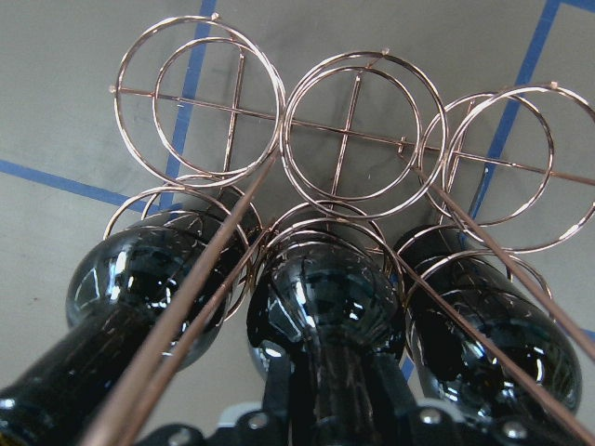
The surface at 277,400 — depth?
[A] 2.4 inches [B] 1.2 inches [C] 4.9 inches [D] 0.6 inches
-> C
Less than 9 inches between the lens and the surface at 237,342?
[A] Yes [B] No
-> B
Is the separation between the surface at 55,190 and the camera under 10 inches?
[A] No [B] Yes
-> A
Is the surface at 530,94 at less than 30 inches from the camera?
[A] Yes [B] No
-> A
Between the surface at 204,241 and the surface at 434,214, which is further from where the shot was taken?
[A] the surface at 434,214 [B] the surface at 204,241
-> A
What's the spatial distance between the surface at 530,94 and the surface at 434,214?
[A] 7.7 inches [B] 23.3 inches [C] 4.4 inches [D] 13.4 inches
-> C
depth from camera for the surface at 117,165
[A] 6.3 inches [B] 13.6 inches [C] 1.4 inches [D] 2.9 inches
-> B
